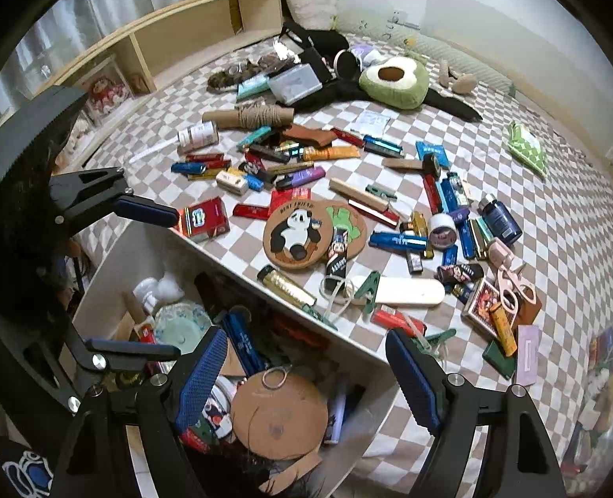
I want the depth gap: how far behind the round cork coaster @ (280, 418) is the green plastic clip @ (367, 288)?
(A) 8 centimeters (B) 4 centimeters
A
Guess how far the spot at pixel (229, 116) is from the lens.
(A) 44 centimeters (B) 22 centimeters
A
What distance separates the avocado-shaped plush cushion @ (394, 79) from the panda @ (294, 233)?
(A) 80 centimeters (B) 46 centimeters
B
what is distance of the long blue metallic lighter case @ (242, 344) to the camera
(A) 23 centimeters (B) 5 centimeters (C) 11 centimeters
A
Between the spot at pixel (442, 86) and the long blue metallic lighter case @ (242, 344), what's the distance?
(A) 47 centimeters (B) 92 centimeters
B
Say how far the spot at pixel (229, 116) is from the spot at pixel (350, 442).
(A) 146 centimeters (B) 35 centimeters (C) 56 centimeters (D) 91 centimeters
C
is the panda @ (294, 233) more distant from the lens than the avocado-shaped plush cushion @ (394, 79)
(A) Yes (B) No
B
